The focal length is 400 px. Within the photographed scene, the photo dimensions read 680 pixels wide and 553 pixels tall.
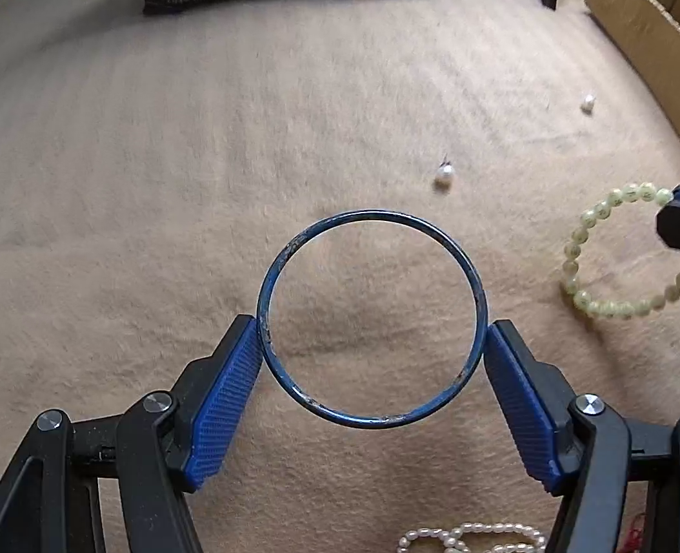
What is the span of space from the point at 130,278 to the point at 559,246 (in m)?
0.191

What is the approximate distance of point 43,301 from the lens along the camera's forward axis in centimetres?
14.8

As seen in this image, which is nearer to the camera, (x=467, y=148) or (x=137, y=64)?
(x=467, y=148)

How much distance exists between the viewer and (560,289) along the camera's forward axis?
15.4 centimetres

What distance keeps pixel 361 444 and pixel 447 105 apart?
170 millimetres

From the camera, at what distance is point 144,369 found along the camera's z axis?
0.142 meters

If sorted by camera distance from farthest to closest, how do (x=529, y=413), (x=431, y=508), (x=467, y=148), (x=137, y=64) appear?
1. (x=137, y=64)
2. (x=467, y=148)
3. (x=431, y=508)
4. (x=529, y=413)

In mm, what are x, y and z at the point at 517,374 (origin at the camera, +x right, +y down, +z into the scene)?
(43, 26, 90)

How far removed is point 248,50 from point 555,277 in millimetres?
211

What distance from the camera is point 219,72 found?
0.660 feet

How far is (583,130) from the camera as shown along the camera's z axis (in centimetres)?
18.9

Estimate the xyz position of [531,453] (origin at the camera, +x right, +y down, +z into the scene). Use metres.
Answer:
(0.042, 0.042, 0.076)

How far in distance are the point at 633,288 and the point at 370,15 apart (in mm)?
231

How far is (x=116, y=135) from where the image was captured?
183 mm

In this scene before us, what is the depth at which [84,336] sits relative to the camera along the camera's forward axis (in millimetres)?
144

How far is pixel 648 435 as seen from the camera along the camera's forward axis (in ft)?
0.207

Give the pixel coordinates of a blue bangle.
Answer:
(372, 318)

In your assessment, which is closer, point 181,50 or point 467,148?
point 467,148
